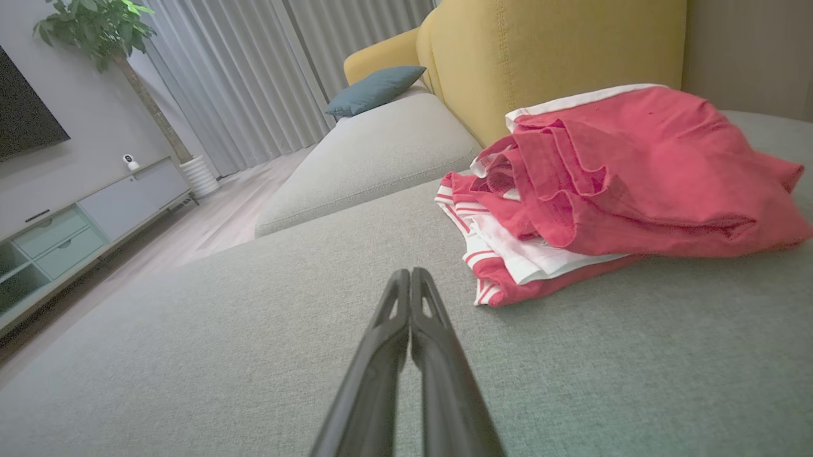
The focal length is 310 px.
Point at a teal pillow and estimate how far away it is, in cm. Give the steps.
Pixel: (388, 83)
Edges: (328, 113), (422, 66)
Apparent span = sqrt((422 - 328)^2 + (113 - 66)^2) = 105 px
Real span: about 60.1 cm
Distance from the camera = focal length * real span / apparent span = 310 * 60.1 / 105 = 177.4 cm
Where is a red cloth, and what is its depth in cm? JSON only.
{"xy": [639, 175], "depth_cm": 18.8}
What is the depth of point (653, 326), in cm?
16.9
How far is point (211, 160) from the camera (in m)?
3.884
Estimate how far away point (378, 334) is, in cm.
7.8
